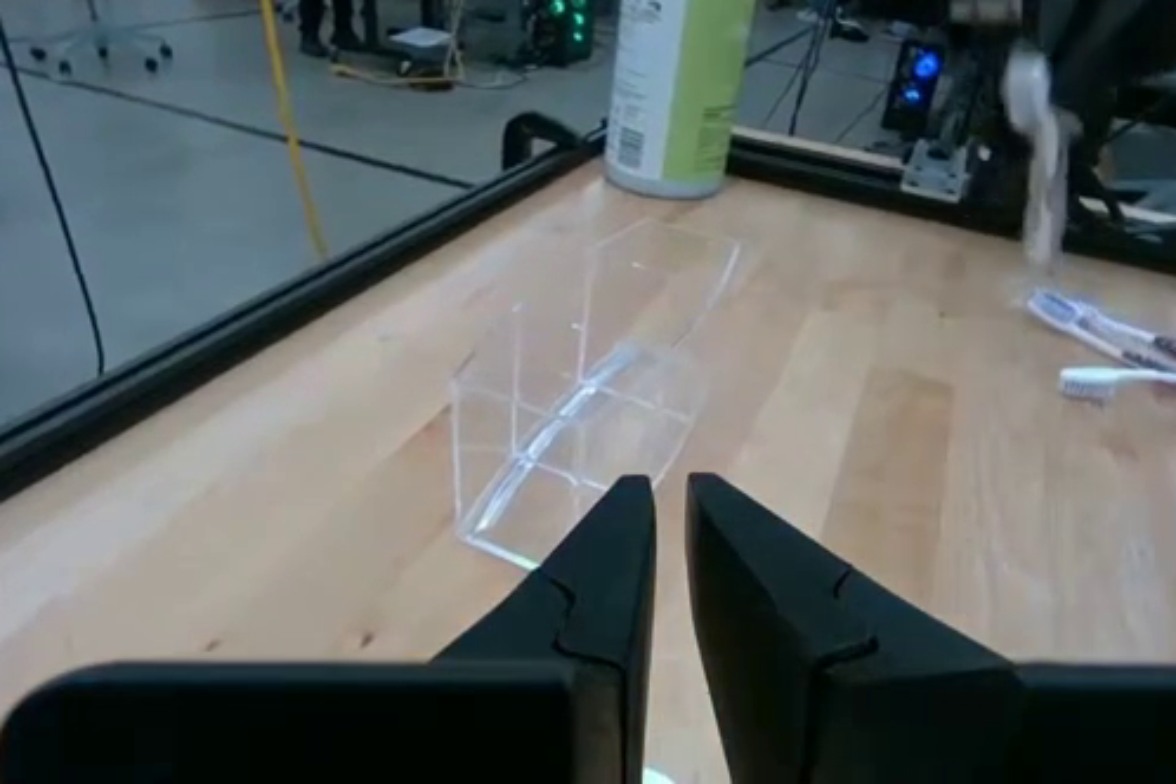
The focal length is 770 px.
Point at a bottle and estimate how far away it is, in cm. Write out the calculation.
Position in the image: (686, 57)
Edges: (615, 55), (742, 69)
Size in pixels = sqrt((742 - 615)^2 + (69 - 55)^2) = 128 px
Physical size ≈ 10.4 cm
Distance = focal length * physical size / size in pixels = 770 * 10.4 / 128 = 62.6 cm
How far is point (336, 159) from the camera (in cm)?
320.5
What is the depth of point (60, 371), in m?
1.832
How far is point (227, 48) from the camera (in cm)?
463.9
